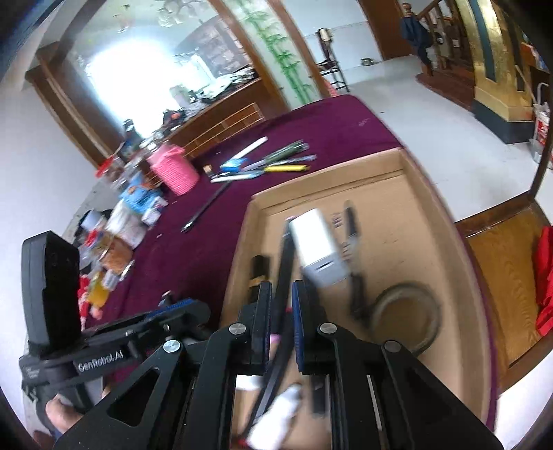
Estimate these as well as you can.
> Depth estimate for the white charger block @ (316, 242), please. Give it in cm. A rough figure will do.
17 cm.
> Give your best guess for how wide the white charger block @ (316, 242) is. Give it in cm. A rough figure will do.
3 cm.
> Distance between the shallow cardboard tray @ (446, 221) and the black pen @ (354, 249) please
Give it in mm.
95 mm.
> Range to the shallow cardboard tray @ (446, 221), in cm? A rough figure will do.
13 cm.
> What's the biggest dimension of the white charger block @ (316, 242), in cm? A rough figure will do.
7 cm.
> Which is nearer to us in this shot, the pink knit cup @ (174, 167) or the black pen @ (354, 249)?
The black pen.
